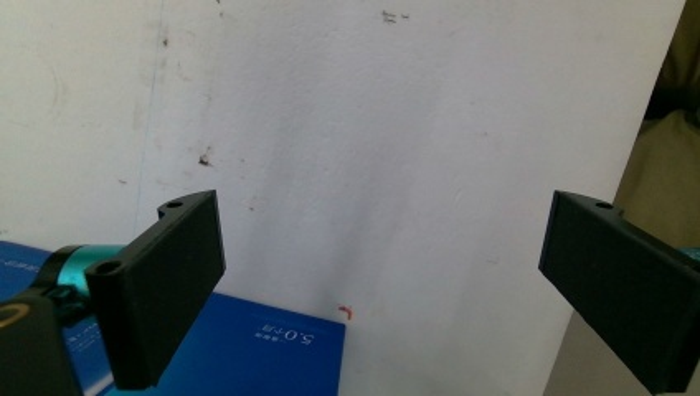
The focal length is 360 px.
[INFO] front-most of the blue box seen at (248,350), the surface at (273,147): blue box seen at (248,350)
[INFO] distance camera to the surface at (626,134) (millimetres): 216
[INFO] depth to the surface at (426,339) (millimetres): 242
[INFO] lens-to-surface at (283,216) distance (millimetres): 234
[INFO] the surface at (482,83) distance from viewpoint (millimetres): 215
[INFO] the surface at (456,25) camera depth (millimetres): 211
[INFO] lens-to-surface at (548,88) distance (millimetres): 214
